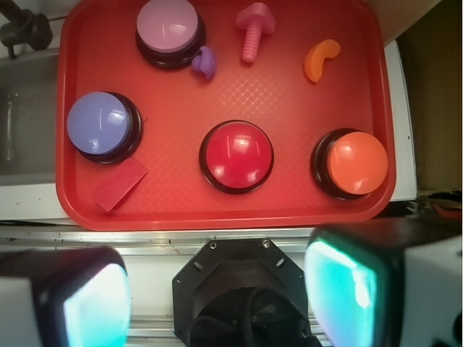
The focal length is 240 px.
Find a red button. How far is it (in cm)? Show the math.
Pixel: (236, 156)
Edges: (236, 121), (236, 194)
Apparent size = 194 - 121 = 73 px
Physical size ≈ 8.5 cm
Depth = focal length * physical size / apparent size = 240 * 8.5 / 73 = 27.9 cm
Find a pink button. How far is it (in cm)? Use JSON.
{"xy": [167, 28], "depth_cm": 27.0}
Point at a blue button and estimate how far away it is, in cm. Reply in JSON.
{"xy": [100, 123], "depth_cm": 27.0}
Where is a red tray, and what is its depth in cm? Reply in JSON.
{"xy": [289, 100], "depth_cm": 29.9}
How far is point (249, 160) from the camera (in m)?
0.27
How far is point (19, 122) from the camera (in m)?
0.31
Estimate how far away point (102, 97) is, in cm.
27.2
